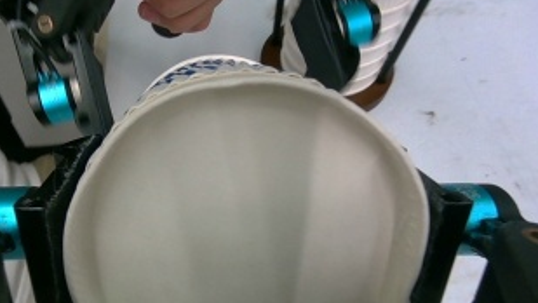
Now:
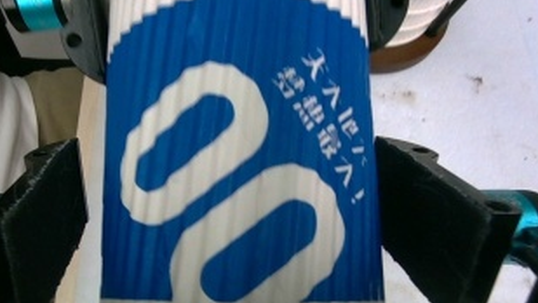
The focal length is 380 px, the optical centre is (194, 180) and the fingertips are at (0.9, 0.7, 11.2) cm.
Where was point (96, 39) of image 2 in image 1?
[101, 117]
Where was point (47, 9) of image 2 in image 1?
[64, 106]
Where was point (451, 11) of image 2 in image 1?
[393, 60]
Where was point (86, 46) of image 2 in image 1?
[93, 123]
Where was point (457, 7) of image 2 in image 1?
[396, 57]
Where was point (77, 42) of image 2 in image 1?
[86, 122]
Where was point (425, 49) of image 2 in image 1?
[379, 94]
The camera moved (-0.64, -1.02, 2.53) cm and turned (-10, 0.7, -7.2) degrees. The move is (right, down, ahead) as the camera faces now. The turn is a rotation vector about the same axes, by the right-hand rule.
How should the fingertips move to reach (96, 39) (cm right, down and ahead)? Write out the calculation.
Same point in image 1: (101, 117)
Lens distortion: small
With the camera's turn undone = (101, 117) rotated by (10, -0.7, 7.2) degrees = (105, 34)
Disparity in x = 105 - 96 = 9 px, too small to triangulate
Depth ~ 9.6 cm
Right of the camera = (x - centre x) * depth / focal length = (96 - 194) * 9.6 / 380 = -2.5 cm
Down from the camera = (y - centre y) * depth / focal length = (39 - 180) * 9.6 / 380 = -3.6 cm
Offset = (right, down, depth) - fingertips = (-2.5, -3.6, 9.6) - (0.9, 0.7, 11.2) = (-3.4, -4.3, -1.6) cm
Would the fingertips close on that exact spot? no
